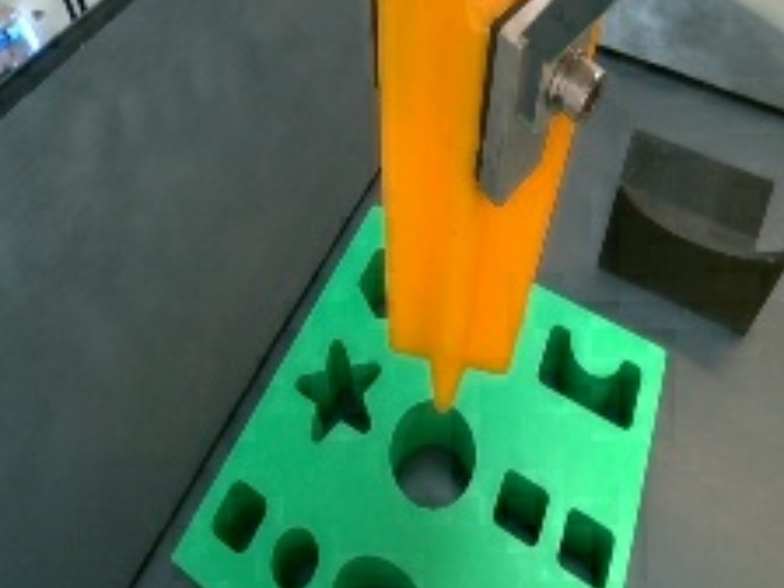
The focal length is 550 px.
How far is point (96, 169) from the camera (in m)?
0.361
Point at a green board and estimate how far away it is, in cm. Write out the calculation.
Location: (313, 512)
Edge pixels: (264, 399), (624, 579)
Apparent size = √((624 − 264)² + (579 − 399)²) = 402 px
True size ≈ 22.8 cm
Depth = focal length × true size / apparent size = 550 × 22.8 / 402 = 31.2 cm
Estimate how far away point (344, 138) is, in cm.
49.9
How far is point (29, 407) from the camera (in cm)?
32.1
